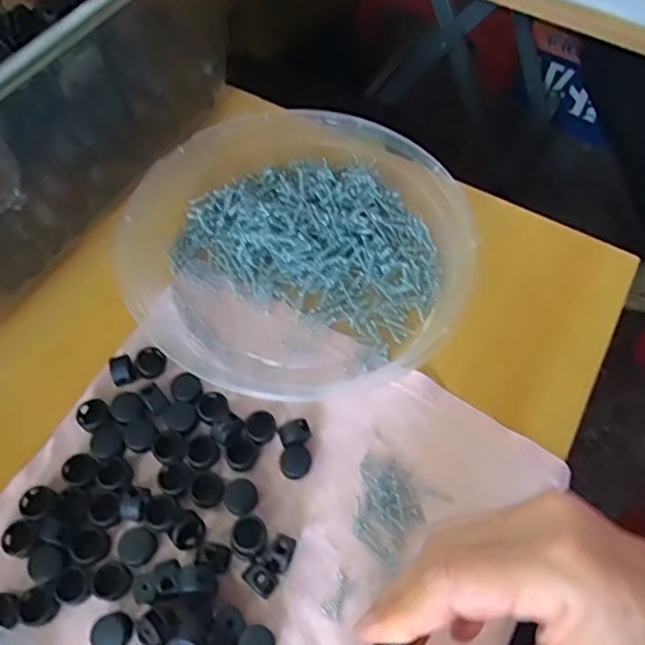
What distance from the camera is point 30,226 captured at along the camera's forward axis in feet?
1.130

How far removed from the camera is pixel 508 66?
3.666 ft

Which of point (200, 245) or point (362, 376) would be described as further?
point (200, 245)

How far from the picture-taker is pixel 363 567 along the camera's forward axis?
292 millimetres

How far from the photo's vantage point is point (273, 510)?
305 millimetres

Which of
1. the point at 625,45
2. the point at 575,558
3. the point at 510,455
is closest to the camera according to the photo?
the point at 575,558

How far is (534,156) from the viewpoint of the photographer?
1230 mm

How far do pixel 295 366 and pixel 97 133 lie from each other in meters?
0.177

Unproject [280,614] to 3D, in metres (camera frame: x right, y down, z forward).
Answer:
(-0.020, 0.139, 0.283)

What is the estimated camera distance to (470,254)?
0.347 m

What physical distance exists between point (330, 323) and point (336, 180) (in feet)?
0.322

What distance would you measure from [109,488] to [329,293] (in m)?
0.163

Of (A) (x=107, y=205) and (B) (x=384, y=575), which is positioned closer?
(B) (x=384, y=575)

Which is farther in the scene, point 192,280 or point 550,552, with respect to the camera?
point 192,280

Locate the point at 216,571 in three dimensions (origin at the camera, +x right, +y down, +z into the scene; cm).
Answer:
(-5.1, 12.1, 28.9)

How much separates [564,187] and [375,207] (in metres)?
1.019

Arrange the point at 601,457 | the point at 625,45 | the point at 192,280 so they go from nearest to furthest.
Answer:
the point at 192,280
the point at 625,45
the point at 601,457

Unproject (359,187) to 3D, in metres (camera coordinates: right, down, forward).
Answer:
(0.024, -0.087, 0.384)

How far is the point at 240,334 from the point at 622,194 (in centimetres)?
83.3

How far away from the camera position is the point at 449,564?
0.211 meters

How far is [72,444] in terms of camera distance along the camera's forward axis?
0.315m

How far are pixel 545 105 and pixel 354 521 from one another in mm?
1114

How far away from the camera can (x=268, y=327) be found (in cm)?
35.4
